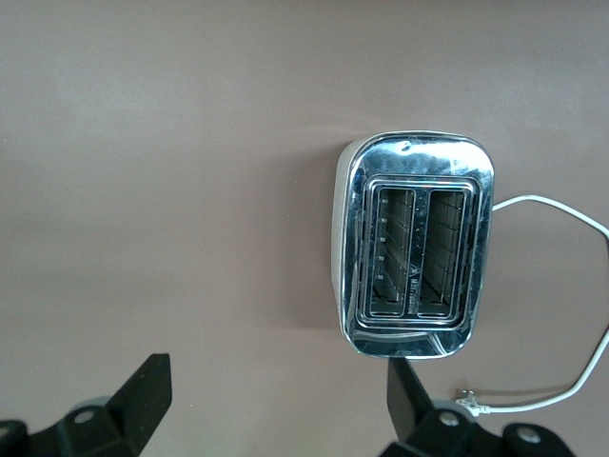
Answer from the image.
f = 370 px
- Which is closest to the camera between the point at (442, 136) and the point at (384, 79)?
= point at (442, 136)
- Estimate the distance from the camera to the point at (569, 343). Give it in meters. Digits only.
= 0.601
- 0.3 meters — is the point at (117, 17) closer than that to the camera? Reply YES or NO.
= NO
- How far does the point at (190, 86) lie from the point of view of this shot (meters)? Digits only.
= 0.521
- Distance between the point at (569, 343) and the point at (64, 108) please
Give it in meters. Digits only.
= 0.867
